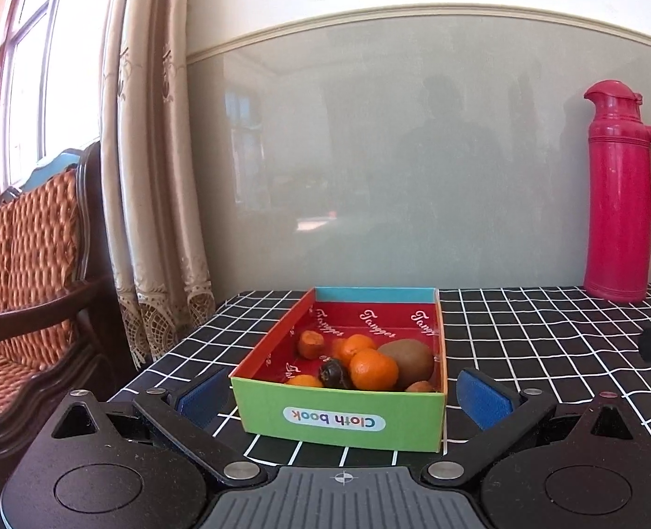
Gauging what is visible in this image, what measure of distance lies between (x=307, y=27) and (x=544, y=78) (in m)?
0.47

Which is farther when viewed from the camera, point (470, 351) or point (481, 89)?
point (481, 89)

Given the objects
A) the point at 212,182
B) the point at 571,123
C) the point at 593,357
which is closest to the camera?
the point at 593,357

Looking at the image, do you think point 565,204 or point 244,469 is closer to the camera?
point 244,469

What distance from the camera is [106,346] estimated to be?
2.198ft

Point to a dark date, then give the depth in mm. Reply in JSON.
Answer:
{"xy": [335, 374], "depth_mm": 284}

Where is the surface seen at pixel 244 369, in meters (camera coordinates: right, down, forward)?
(-0.069, 0.088, 0.281)

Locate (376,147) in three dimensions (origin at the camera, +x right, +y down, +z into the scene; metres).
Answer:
(0.093, -0.218, 0.617)

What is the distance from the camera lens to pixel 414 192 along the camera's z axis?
61.7 centimetres

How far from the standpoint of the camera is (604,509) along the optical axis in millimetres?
34

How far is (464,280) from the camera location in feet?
2.04

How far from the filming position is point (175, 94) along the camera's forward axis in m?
0.60

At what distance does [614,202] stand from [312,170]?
556mm

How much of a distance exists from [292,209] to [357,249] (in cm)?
15.1

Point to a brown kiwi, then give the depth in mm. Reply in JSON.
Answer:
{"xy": [409, 360], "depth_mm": 301}

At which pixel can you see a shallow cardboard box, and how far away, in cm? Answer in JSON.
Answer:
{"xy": [344, 419], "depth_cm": 23.8}

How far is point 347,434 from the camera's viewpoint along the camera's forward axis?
0.24 metres

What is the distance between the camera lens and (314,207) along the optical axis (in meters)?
0.67

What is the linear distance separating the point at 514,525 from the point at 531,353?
1.243 ft

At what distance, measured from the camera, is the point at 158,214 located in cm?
64.0

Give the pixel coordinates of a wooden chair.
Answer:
(23, 253)
